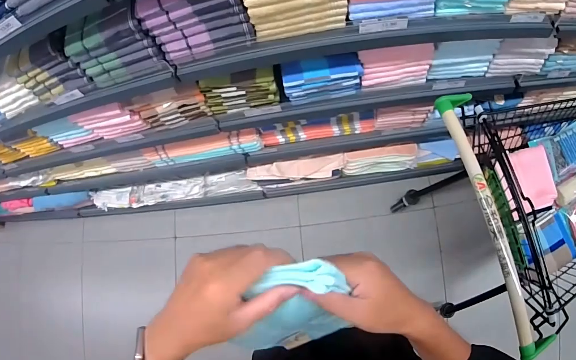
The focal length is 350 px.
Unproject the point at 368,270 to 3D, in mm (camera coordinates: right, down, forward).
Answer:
(74, 82, 304)

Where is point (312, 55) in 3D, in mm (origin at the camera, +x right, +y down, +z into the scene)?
(63, -297, 801)

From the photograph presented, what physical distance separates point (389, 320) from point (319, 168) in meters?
1.077

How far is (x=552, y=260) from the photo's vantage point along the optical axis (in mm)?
794

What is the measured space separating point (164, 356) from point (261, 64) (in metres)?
0.671

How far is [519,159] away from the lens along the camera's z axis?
0.854 meters

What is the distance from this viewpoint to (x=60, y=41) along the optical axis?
592mm

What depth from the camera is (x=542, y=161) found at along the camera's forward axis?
2.694 feet

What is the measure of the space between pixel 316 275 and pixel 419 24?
2.039 ft

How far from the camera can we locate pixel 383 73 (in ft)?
2.797

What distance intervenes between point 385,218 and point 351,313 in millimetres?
1281

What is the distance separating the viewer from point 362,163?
52.86 inches

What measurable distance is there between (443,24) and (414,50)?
0.132m

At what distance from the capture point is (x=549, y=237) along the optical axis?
2.654 feet

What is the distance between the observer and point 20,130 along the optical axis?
89.0 cm

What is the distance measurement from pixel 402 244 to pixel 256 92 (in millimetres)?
1017

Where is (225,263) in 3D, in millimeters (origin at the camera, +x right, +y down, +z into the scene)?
(-50, 69, 278)

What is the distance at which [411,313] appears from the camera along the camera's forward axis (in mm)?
302

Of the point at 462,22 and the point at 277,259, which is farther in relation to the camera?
the point at 462,22
